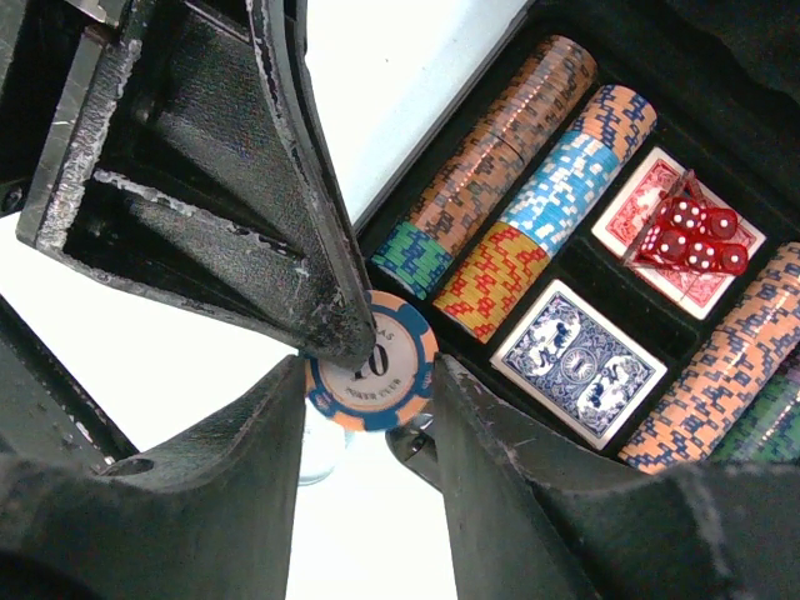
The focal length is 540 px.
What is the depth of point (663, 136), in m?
0.320
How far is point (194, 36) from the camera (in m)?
0.109
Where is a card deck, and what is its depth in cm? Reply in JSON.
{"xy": [565, 356], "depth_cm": 32.6}
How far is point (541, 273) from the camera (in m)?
0.327
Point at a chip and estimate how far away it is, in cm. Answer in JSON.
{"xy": [370, 399], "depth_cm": 15.1}
